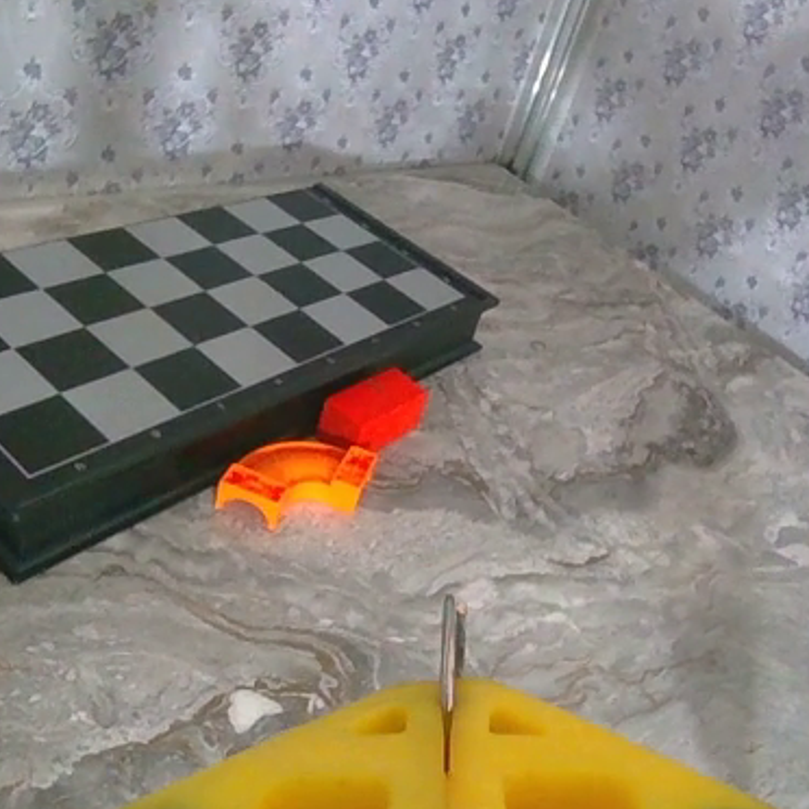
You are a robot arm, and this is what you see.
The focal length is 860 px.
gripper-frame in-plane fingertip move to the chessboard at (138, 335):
left 0.160 meters, then down 0.086 meters
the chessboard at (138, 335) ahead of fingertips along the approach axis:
0.354 meters
